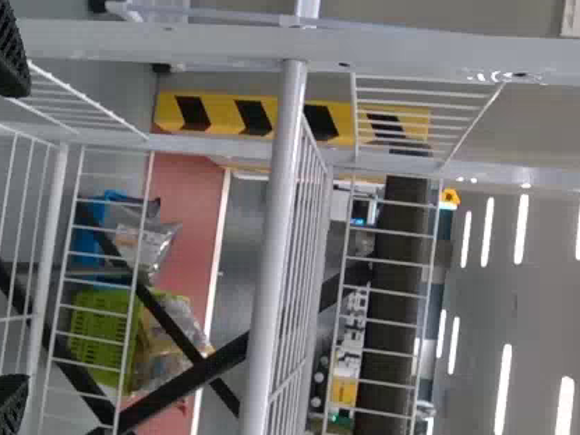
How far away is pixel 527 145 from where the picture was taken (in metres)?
1.47

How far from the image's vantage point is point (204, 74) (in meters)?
1.63

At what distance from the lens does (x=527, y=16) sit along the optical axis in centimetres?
150.5

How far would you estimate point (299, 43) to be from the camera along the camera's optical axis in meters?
0.26

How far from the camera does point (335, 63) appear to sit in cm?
26.1

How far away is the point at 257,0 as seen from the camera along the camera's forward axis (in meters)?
1.63

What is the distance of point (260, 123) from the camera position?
158.5 centimetres

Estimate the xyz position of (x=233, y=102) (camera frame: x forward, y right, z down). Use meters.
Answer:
(1.609, -0.167, -0.337)

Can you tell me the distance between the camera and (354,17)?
5.177ft

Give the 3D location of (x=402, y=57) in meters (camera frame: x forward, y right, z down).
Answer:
(0.252, 0.050, -0.072)

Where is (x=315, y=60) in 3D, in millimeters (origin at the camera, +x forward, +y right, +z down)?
(261, 12, -74)

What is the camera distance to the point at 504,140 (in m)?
1.48
